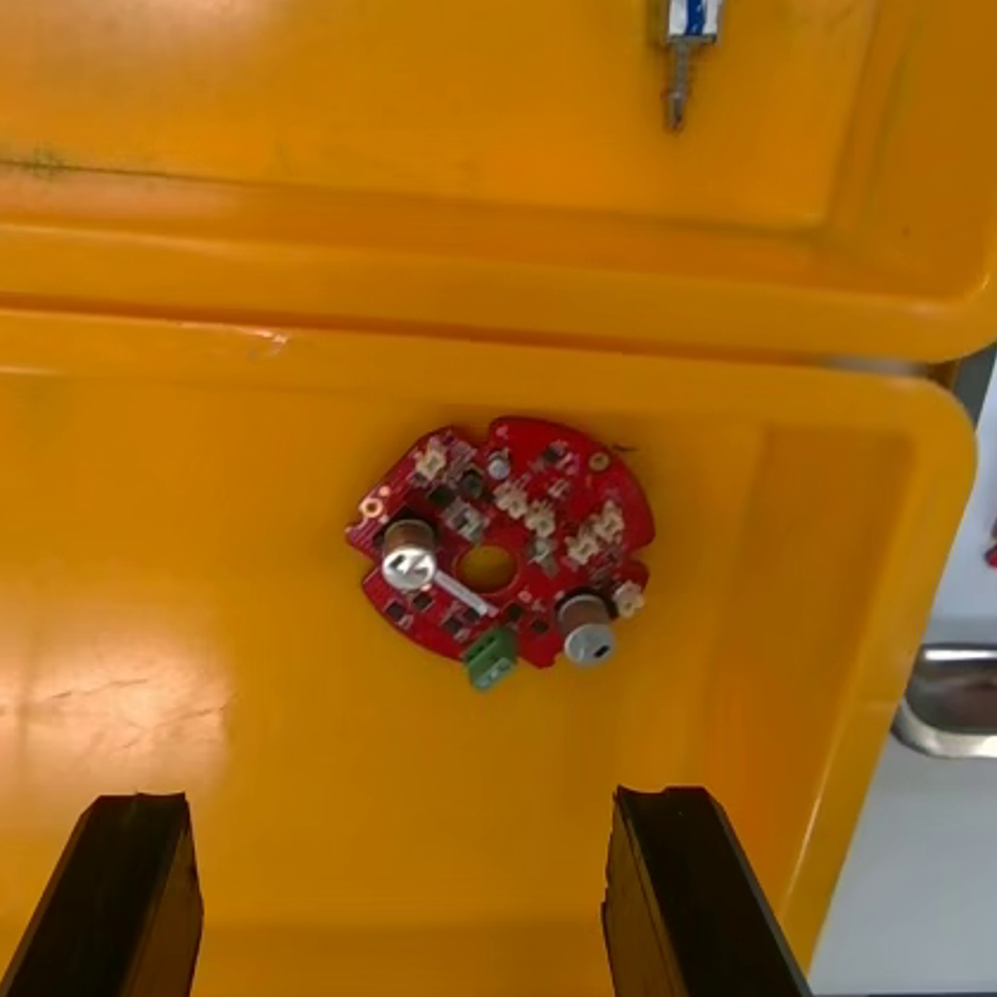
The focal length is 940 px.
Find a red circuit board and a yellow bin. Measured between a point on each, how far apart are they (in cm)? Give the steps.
Red circuit board: at (563, 511), depth ≈ 28.3 cm
Yellow bin: at (397, 903), depth ≈ 34.4 cm
Gap in the image plane ≈ 16.2 cm
Depth gap = 34.4 - 28.3 = 6.1 cm
Distance = √(gap in the image plane² + depth gap²) = √(16.2² + 6.1²) = 17.3 cm
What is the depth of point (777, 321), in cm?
21.4
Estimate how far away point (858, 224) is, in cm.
26.4
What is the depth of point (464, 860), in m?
0.340
